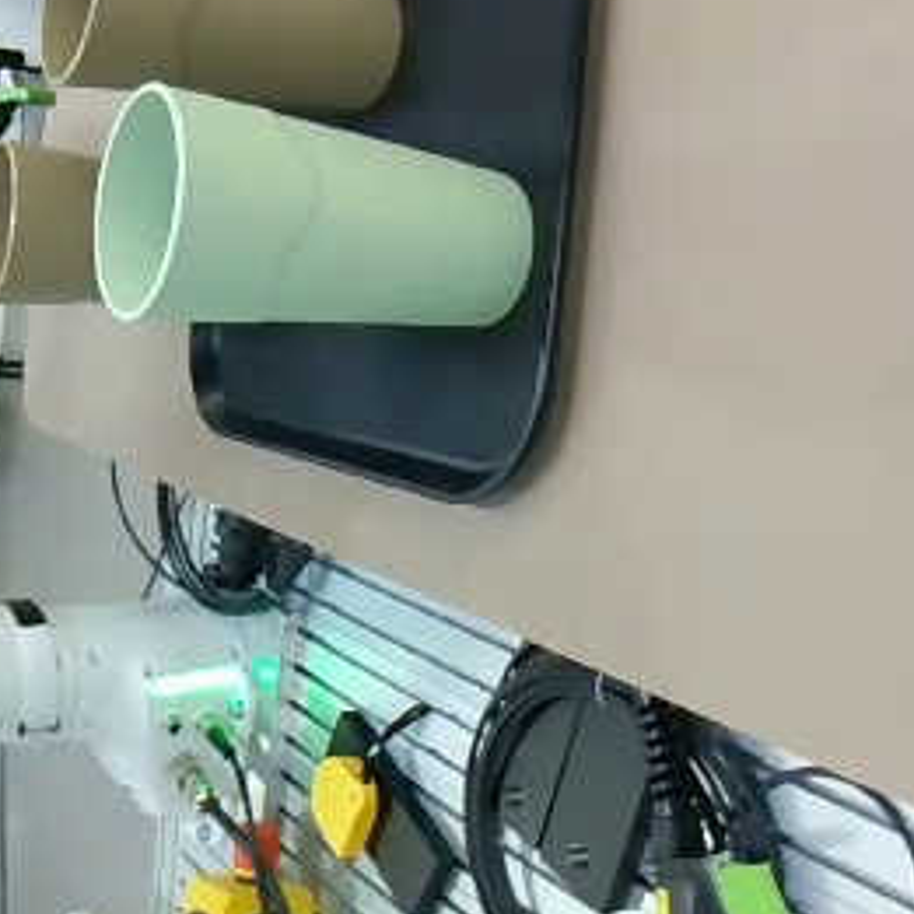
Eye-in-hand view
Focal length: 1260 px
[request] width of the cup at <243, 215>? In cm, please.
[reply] about 7.2 cm
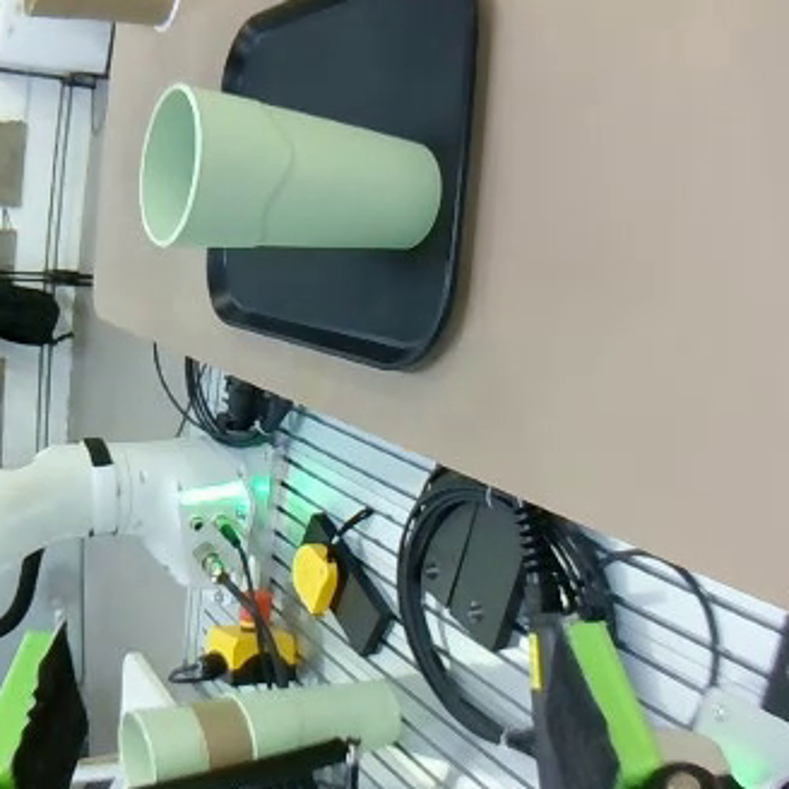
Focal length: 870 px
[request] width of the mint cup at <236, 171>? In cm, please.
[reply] about 7.4 cm
